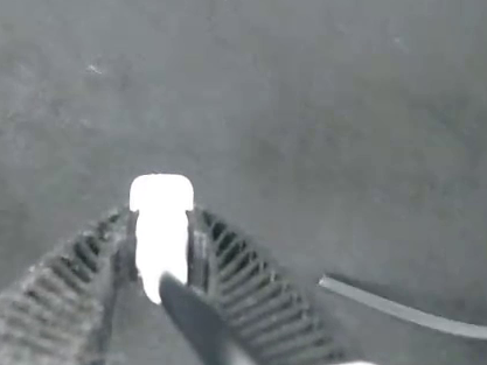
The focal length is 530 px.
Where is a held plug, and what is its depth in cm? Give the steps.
Position in the image: (161, 217)
Edge pixels: (136, 239), (188, 239)
Span in the image = 188 - 136 = 52 px
Physical span ≈ 1.2 cm
Depth = focal length · physical span / span in the image = 530 · 1.2 / 52 = 12.2 cm
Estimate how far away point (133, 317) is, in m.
0.191
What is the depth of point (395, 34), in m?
0.184
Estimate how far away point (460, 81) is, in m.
0.187
